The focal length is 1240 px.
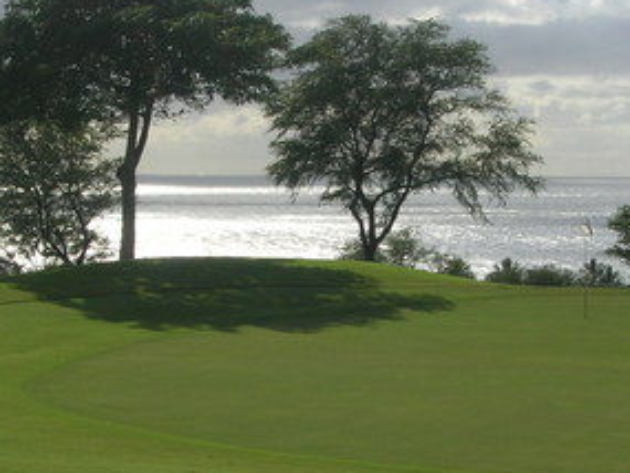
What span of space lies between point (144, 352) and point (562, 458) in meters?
12.3

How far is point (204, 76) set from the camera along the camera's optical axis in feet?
151

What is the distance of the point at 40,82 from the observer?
4470cm

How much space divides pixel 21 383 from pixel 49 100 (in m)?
25.6

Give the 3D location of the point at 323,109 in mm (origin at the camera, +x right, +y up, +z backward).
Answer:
(423, 6058, -59118)

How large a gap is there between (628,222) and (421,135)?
22.4 m

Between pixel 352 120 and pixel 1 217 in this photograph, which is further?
pixel 1 217

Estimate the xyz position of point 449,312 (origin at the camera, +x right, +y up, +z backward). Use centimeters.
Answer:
(347, -196, -3191)

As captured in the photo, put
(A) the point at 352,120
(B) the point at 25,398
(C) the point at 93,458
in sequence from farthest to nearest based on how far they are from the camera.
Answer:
1. (A) the point at 352,120
2. (B) the point at 25,398
3. (C) the point at 93,458

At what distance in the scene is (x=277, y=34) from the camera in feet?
153

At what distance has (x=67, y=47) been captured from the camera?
4458 cm

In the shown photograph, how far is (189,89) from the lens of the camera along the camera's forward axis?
46.5 m

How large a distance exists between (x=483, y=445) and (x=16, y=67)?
32825 mm

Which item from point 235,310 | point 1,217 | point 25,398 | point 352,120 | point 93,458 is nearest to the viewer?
point 93,458

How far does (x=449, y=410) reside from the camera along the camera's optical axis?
58.4 feet

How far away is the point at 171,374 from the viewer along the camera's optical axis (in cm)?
2186

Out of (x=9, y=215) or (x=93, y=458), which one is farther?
(x=9, y=215)

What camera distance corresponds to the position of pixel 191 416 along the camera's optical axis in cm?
1796

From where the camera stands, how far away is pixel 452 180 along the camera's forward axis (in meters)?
59.3

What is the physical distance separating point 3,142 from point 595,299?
136 feet

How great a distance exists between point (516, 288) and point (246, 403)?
1953 cm

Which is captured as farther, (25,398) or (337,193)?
(337,193)

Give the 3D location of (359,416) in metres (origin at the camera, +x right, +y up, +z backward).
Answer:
(0.62, -2.52, -17.42)
